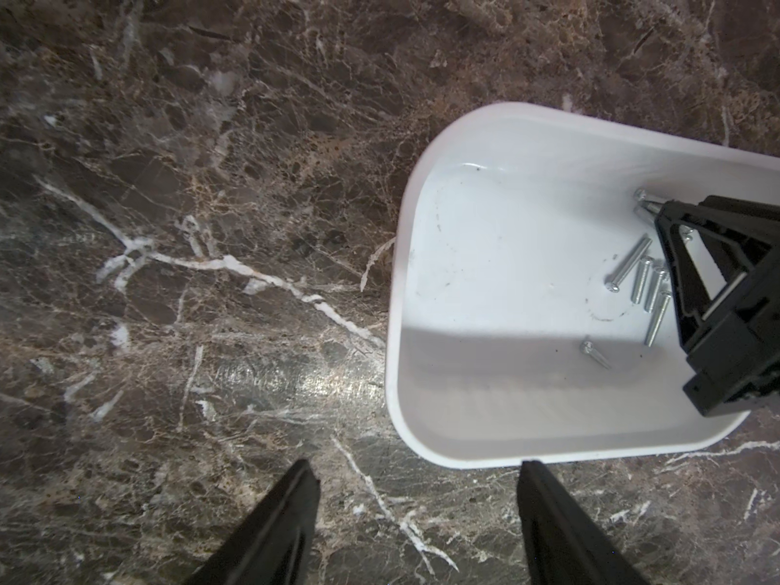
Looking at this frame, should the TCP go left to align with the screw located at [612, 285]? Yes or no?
No.
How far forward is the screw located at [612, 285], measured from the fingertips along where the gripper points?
About 5.6 in.
